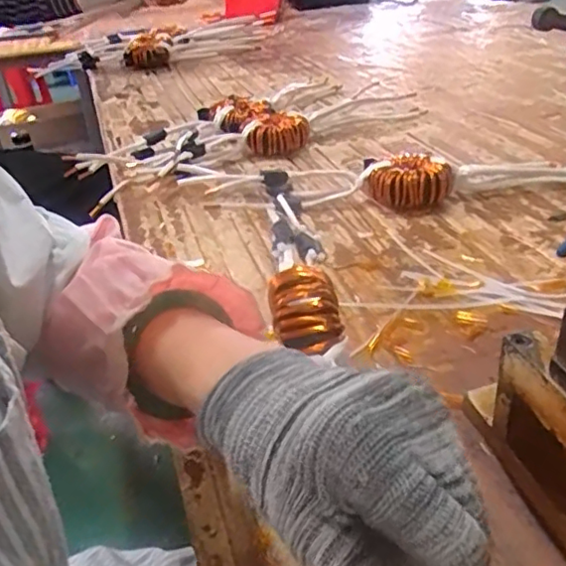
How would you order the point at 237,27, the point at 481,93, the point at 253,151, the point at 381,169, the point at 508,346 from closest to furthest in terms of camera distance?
the point at 508,346, the point at 381,169, the point at 253,151, the point at 481,93, the point at 237,27

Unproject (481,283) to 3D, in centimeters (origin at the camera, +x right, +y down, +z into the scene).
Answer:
(16.6, 0.0, 50.6)

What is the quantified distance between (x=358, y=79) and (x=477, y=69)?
0.727ft

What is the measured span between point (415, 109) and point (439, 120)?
0.061 m

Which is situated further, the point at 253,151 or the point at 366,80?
the point at 366,80

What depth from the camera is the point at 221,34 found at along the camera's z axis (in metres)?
1.421

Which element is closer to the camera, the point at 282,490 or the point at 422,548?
the point at 422,548

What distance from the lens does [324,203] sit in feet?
2.217

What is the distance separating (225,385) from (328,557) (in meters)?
0.077

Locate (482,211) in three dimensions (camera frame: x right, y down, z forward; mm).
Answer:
(210, -76, 638)

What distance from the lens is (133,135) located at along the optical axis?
3.056 ft

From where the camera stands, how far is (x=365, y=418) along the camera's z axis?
0.188m

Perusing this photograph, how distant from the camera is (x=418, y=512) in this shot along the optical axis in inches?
6.94

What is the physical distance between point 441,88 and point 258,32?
0.581 metres

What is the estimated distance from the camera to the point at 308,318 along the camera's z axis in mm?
350

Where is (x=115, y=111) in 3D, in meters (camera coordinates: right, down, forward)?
(-0.279, -0.285, 1.008)

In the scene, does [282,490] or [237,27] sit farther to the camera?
[237,27]

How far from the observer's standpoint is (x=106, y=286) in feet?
1.070

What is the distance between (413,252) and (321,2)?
1548mm

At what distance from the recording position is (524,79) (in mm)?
1021

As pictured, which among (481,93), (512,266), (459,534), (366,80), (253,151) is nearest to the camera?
(459,534)

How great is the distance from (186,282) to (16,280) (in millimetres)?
82

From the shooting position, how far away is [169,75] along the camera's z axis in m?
1.191
